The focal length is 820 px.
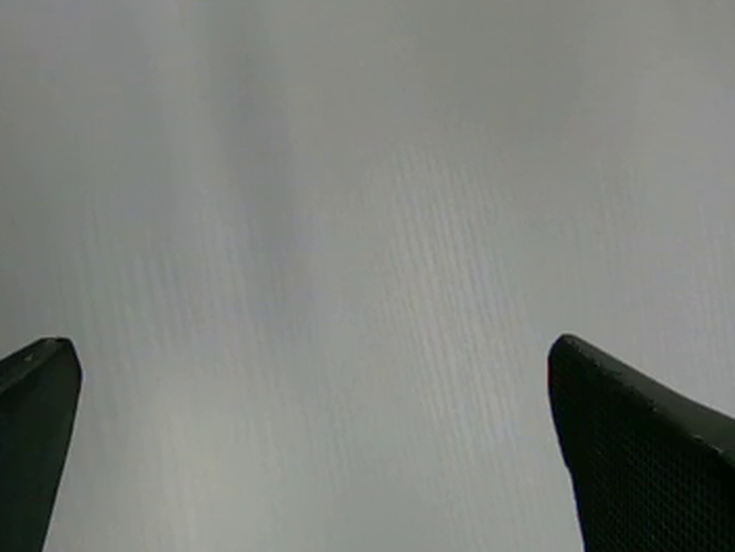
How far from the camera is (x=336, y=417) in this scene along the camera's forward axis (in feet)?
1.134

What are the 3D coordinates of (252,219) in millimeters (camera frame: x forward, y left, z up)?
(333, 47, 23)

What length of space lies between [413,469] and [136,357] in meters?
0.128

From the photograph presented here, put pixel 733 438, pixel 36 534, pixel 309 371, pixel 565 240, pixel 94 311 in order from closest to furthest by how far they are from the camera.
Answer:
pixel 733 438, pixel 36 534, pixel 94 311, pixel 309 371, pixel 565 240

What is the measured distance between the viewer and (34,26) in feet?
0.999

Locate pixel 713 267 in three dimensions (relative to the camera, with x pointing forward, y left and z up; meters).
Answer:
(0.399, -0.163, 0.004)

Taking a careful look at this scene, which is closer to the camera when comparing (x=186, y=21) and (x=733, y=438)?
(x=733, y=438)

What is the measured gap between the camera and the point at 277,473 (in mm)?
339

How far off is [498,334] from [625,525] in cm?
25.3

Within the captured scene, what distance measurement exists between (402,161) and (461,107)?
3.6 centimetres

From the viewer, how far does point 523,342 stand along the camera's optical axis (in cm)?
37.0

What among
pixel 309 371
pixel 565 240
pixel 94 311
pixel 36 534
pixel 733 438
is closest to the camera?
pixel 733 438

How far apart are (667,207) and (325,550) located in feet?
0.723

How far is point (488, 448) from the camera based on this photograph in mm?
367

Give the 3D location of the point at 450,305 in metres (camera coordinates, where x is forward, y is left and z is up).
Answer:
(0.360, -0.036, -0.012)

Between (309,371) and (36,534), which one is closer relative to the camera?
(36,534)

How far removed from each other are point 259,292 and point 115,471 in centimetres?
9.2

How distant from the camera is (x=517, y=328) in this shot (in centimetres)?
36.9

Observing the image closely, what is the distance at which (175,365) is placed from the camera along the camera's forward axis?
0.325 meters

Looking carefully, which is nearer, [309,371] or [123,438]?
[123,438]

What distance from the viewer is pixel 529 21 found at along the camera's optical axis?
36.7 centimetres

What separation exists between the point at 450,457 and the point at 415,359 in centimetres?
4.6

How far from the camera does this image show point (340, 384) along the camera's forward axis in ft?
1.135
